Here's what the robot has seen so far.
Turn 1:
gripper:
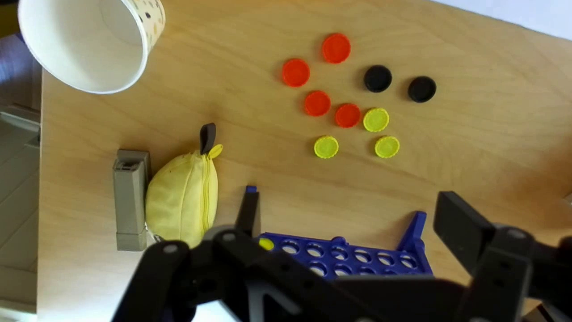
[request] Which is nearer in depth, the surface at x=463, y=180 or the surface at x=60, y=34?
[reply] The surface at x=60, y=34
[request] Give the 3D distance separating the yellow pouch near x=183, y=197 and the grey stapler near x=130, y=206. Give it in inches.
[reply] 2.8 inches
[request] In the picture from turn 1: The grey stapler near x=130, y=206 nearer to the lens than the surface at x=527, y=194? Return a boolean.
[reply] True
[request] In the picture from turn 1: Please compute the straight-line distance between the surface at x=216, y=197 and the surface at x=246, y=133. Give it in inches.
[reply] 4.0 inches
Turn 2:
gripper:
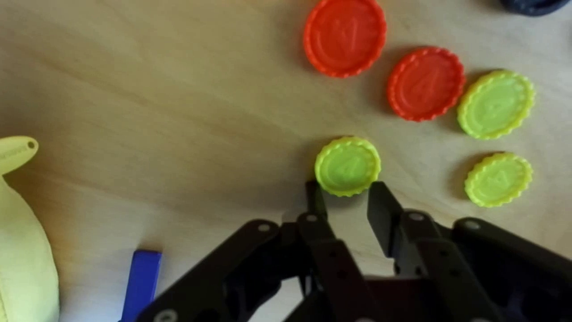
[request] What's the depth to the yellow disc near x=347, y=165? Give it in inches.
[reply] 6.3 inches
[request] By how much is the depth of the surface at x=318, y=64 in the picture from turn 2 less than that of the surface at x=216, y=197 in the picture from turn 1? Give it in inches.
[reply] 12.7 inches
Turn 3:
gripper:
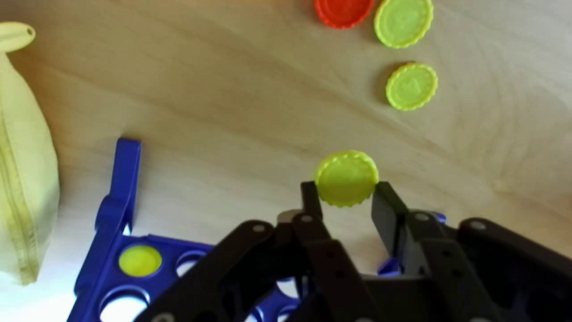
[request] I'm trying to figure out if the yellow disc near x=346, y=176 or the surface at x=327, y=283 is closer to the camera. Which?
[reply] The surface at x=327, y=283
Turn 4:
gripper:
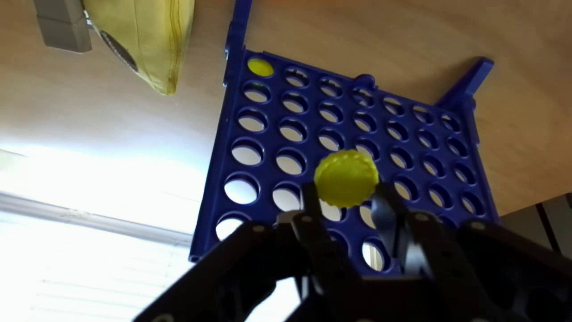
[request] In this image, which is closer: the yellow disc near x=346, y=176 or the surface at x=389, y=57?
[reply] The yellow disc near x=346, y=176
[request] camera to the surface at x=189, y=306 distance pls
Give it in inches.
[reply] 3.3 inches
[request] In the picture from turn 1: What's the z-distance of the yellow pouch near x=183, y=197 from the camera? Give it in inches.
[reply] 16.4 inches
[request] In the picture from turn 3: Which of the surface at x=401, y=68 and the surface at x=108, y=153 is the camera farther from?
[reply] The surface at x=108, y=153
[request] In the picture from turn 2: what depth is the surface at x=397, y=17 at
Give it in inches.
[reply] 5.1 inches
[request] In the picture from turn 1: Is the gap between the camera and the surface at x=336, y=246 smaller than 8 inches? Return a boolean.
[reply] False
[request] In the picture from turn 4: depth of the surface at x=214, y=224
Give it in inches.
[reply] 7.9 inches
